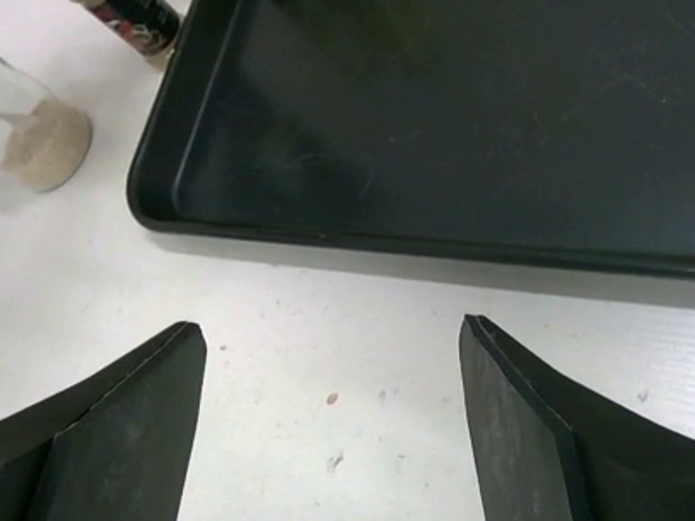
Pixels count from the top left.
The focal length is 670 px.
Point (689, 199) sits 26.1cm from the camera.
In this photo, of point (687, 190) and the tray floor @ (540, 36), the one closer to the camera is point (687, 190).
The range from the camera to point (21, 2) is 57.4cm.
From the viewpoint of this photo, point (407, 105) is 34.1cm away.
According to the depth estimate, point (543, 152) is 29.6cm from the camera.
